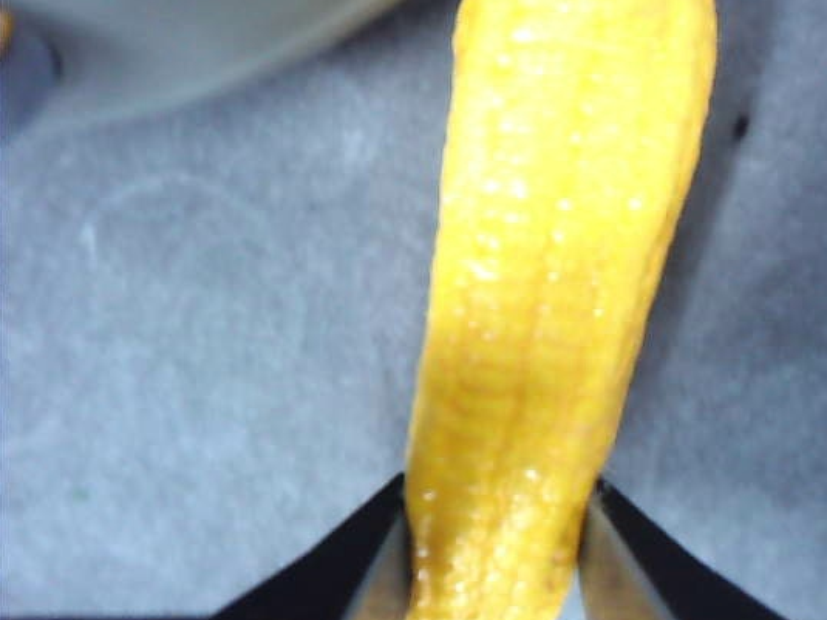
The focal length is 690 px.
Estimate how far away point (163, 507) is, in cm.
16.1
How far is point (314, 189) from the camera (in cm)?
14.5
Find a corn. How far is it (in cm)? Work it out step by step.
Position in the image: (540, 344)
Endpoints: (427, 318), (640, 342)
Span in the image = sqrt((640 - 427)^2 + (342 - 318)^2) = 214 px
Real span ≈ 3.4 cm
Distance = focal length * real span / span in the image = 690 * 3.4 / 214 = 11.0 cm
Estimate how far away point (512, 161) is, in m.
0.10
